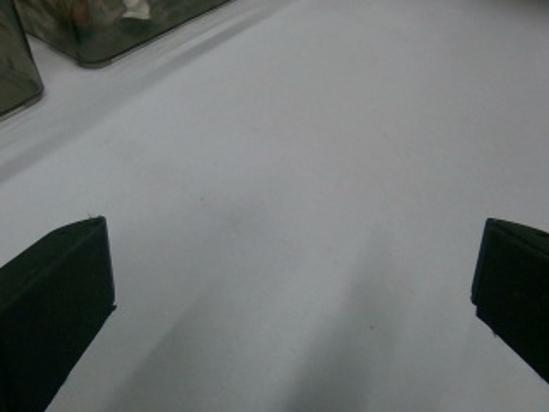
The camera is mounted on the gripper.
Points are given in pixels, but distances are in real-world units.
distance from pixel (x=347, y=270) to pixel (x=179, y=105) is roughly 11.6 centimeters
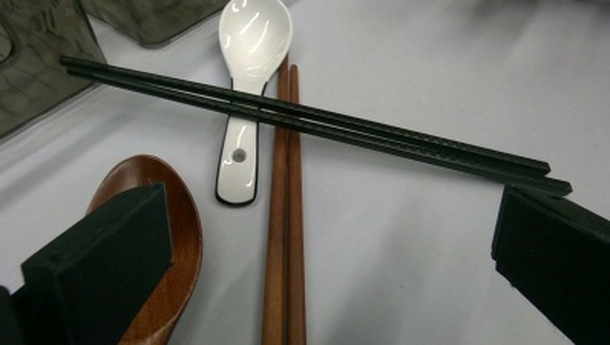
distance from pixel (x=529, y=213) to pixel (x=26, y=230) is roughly 16.6 centimeters
